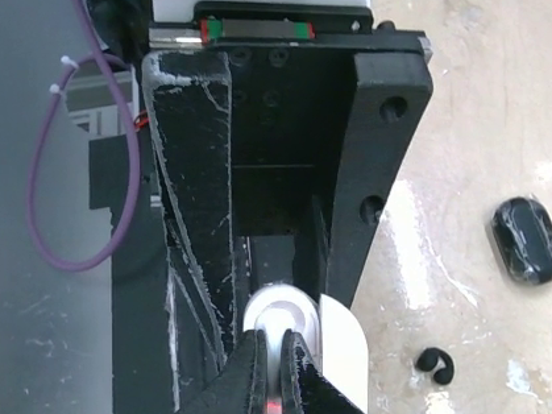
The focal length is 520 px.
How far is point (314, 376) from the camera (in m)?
0.10
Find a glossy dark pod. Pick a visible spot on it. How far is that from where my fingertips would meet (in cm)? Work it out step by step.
Where the fingertips would meet: pixel (275, 341), depth ≈ 14.9 cm
Glossy dark pod: pixel (523, 230), depth ≈ 36.7 cm
Forward = object depth − fingertip depth = 36.7 − 14.9 = 21.8 cm
Right of the fingertips ≈ 17.4 cm
Down from the fingertips ≈ -5.2 cm
Total distance = √(forward² + right² + down²) = √(21.8² + 17.4² + (-5.2)²) = 28.4 cm
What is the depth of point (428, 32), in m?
0.45
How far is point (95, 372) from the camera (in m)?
0.39
